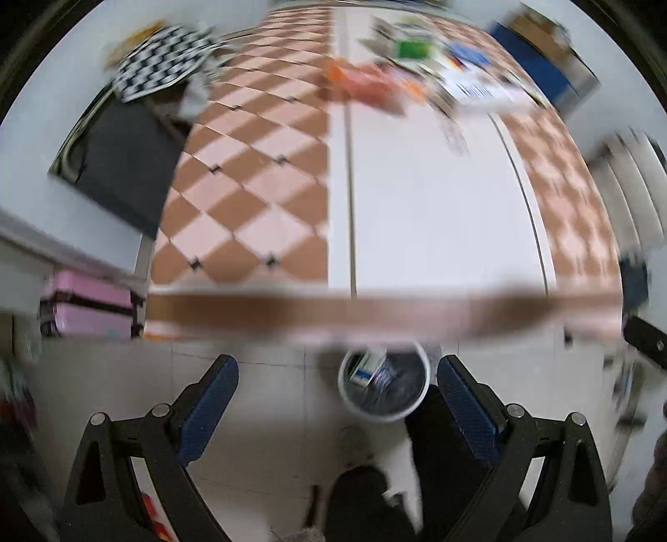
> Does the white bin at x=382, y=411 appear deeper in the image than the orange wrapper at x=363, y=84? Answer yes or no.
Yes.
> Quick check: how far is the checkered table at x=259, y=188 from the orange wrapper at x=363, y=84 in millimetres? Tell me briefly.
Just about 201 mm.
> Next, the distance between pixel x=519, y=126 and pixel x=541, y=406. (Unit: millimetres) Tell me briefly.
approx 1259 mm
